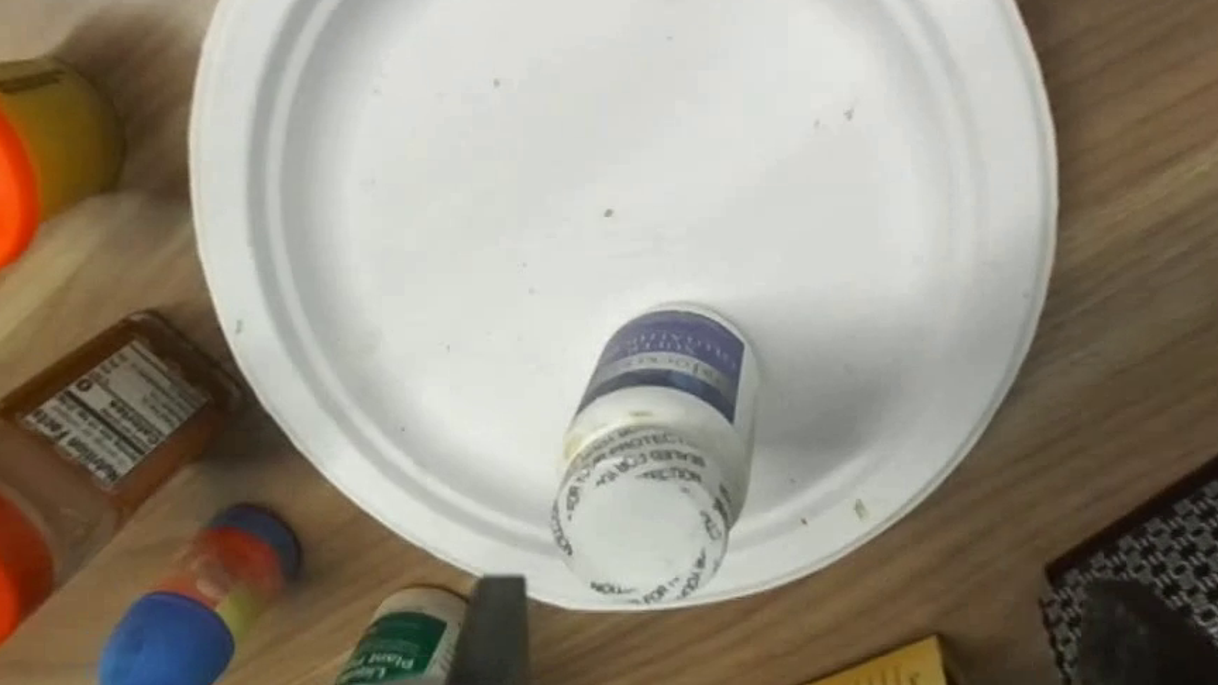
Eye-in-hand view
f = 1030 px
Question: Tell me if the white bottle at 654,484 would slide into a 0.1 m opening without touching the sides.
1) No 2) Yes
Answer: 2

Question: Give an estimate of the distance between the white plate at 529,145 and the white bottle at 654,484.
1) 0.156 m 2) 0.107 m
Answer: 2

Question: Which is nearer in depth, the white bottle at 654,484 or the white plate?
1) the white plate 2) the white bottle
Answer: 2

